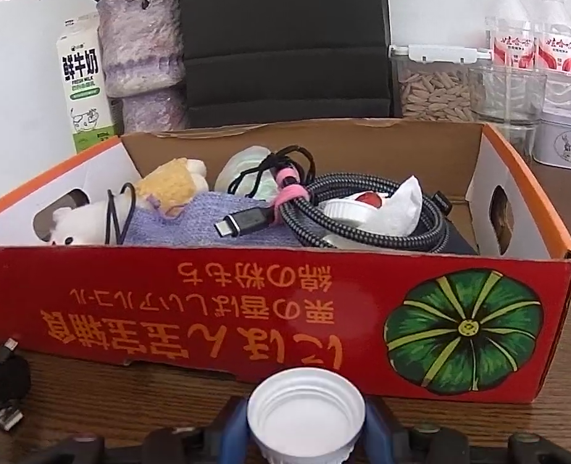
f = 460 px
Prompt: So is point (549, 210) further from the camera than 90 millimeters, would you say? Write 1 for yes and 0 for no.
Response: 1

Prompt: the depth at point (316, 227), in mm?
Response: ~217 millimeters

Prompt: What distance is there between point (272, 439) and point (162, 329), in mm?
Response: ~84 millimeters

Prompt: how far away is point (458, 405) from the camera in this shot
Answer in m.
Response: ~0.173 meters

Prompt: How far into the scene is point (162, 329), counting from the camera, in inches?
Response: ~7.6 inches

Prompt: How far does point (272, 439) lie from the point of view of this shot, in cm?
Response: ~12.9 centimeters

